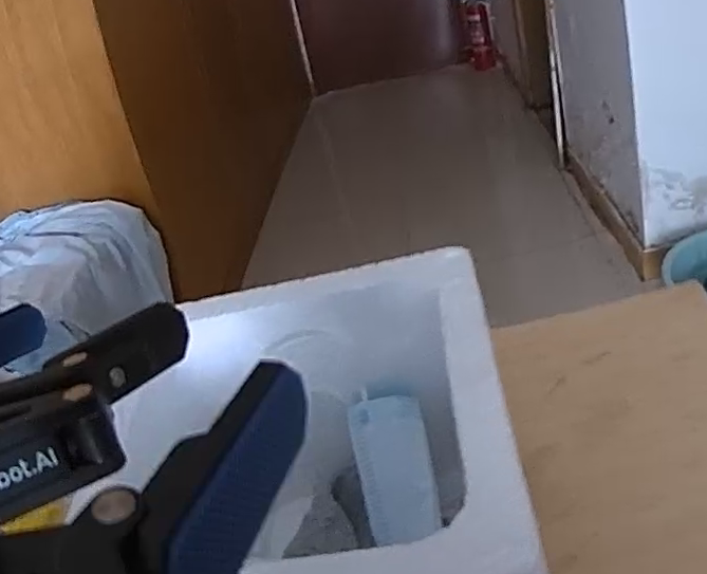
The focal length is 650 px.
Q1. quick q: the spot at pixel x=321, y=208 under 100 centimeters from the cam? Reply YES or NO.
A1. NO

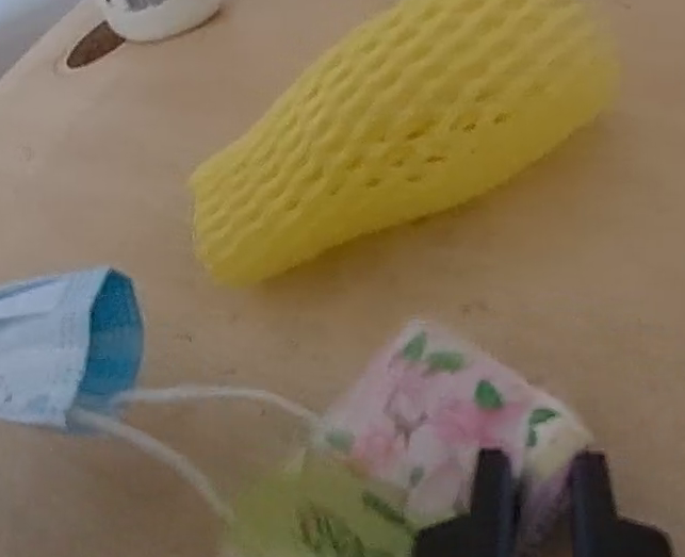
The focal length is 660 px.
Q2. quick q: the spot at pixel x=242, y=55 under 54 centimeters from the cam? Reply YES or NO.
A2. YES

